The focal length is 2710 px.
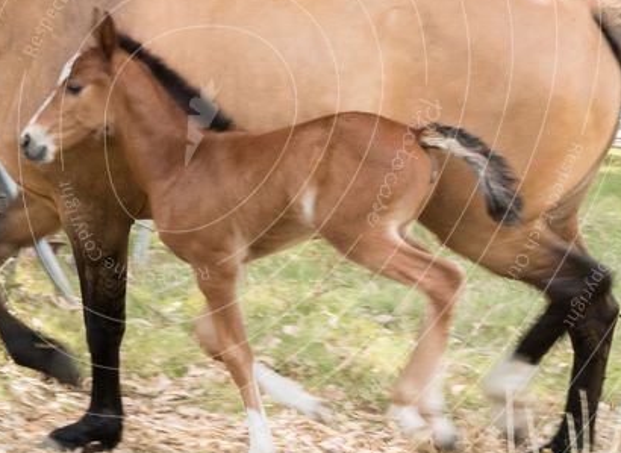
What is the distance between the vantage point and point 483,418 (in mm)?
13988

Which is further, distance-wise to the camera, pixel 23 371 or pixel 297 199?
pixel 23 371

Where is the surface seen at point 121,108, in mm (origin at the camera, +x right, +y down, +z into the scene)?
(-814, -510, 11671)

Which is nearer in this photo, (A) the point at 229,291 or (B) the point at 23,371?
(A) the point at 229,291

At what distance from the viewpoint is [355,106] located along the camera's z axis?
12165mm

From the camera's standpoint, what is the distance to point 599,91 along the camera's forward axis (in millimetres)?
12264

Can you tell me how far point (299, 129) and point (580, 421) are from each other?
2.28 m

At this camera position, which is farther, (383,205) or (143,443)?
(143,443)

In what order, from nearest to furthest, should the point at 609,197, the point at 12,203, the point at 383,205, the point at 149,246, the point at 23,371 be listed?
the point at 383,205 → the point at 12,203 → the point at 23,371 → the point at 149,246 → the point at 609,197

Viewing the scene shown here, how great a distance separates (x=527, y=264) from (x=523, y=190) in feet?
1.11

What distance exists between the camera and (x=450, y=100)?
12.1 m

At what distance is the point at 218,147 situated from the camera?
1151cm

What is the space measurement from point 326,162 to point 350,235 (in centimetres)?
32

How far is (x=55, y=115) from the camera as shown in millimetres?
11520

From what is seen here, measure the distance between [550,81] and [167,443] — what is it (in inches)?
106

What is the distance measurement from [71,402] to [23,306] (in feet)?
7.43

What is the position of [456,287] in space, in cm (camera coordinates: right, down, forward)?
(59, 25, 1107)

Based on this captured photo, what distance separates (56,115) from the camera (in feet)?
37.8

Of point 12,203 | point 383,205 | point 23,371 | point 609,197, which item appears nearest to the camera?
point 383,205

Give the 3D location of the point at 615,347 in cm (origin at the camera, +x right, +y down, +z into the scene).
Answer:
(201, 80, 1798)

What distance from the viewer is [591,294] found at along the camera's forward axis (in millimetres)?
12157

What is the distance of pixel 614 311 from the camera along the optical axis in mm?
12368

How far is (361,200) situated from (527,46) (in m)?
1.50
